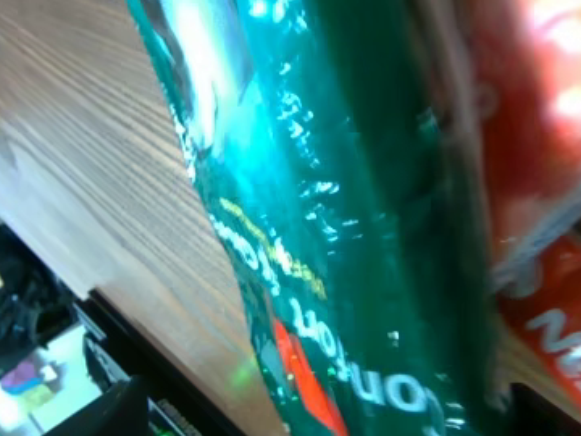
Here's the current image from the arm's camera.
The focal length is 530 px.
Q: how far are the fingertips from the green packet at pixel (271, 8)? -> 68 millimetres.
